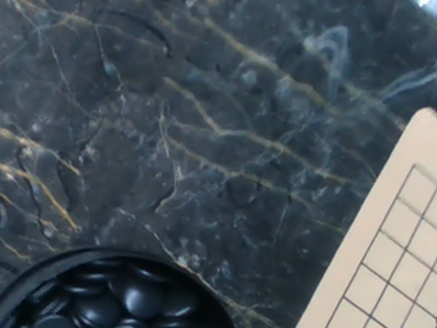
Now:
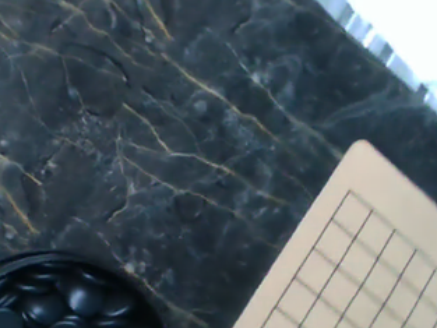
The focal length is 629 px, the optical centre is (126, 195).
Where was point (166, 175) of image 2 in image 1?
[216, 156]
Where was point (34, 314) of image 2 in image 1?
[87, 320]
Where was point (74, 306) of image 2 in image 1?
[130, 308]
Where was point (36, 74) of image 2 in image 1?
[68, 48]
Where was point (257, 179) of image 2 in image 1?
[315, 156]
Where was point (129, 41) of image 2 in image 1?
[167, 6]
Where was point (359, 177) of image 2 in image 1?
[424, 149]
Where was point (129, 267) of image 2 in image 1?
[181, 261]
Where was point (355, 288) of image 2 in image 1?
[426, 271]
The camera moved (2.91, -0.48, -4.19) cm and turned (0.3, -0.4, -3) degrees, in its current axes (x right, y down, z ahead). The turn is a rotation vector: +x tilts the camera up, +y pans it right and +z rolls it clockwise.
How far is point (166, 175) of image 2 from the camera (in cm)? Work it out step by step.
Same point in image 1: (216, 156)
Lens distortion: small
With the camera's turn undone = (216, 156) rotated by (-0.3, 0.4, 3) degrees = (222, 164)
Parallax in x = 222 - 166 = 56 px
Pixels from centre = 222 - 126 = 96 px
Depth = (focal length · move right - pixels from centre · move ahead) / parallax = (629 · 2.91 - 96 · (-4.19)) / 56 = (1830.39 - (-402.24)) / 56 = 2232.63 / 56 = 39.9 cm
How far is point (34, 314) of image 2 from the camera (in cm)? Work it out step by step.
Same point in image 1: (87, 320)
Lens distortion: small
With the camera's turn undone = (87, 320) rotated by (-0.3, 0.4, 3) degrees = (85, 321)
Parallax in x = 85 - 34 = 51 px
Pixels from centre = 85 - 126 = -41 px
Depth = (focal length · move right - pixels from centre · move ahead) / parallax = (629 · 2.91 - (-41) · (-4.19)) / 51 = (1830.39 - 171.79) / 51 = 1658.6 / 51 = 32.5 cm
